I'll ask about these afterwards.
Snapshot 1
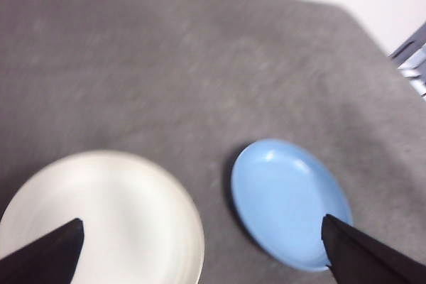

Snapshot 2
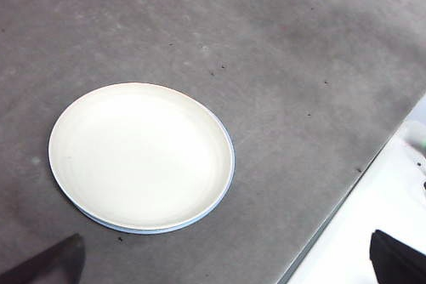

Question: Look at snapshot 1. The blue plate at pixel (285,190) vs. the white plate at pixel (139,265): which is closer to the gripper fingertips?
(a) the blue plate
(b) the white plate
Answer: b

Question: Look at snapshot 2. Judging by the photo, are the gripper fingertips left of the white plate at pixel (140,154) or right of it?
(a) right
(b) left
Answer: a

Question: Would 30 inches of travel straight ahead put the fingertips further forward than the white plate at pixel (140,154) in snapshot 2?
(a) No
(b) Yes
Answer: b

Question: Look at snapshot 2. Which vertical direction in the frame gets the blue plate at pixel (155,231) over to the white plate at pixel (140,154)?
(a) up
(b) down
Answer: a

